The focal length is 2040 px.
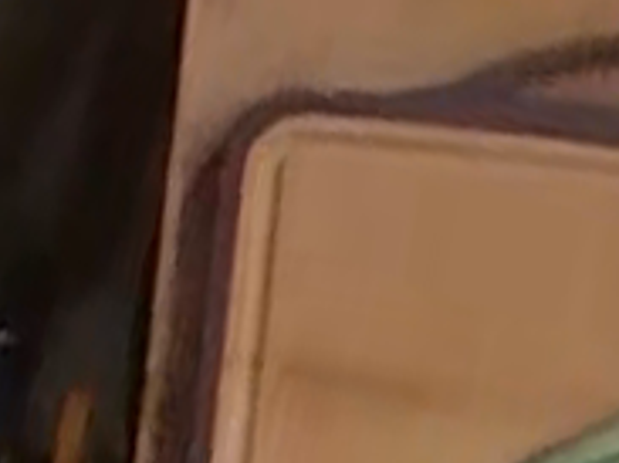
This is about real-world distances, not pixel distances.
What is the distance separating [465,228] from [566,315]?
5.4 cm

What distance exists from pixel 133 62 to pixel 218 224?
117mm

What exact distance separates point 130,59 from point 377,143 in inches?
5.36

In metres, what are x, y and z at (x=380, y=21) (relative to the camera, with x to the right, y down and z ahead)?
(0.028, -0.082, 0.801)

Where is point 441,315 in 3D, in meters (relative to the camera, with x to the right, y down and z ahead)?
(0.047, 0.030, 0.737)

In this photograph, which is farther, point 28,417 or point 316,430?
point 28,417

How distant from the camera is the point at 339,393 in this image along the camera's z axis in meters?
0.69

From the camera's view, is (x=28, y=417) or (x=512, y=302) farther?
(x=28, y=417)

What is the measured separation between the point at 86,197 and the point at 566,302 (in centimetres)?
19.9

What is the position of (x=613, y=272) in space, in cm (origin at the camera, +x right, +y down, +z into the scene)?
(10.4, 1.4, 70.8)

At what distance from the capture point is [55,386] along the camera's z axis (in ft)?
2.78

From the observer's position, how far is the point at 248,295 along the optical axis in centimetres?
67.6

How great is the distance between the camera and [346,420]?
0.69 meters

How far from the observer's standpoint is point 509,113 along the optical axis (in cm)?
68.2

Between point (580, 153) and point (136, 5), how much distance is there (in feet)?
0.60

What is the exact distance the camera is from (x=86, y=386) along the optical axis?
83.2cm

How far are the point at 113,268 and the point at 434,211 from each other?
159mm

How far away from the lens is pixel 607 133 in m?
0.68

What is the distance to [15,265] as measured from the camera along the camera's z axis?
84.5 cm

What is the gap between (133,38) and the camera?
76.7 centimetres
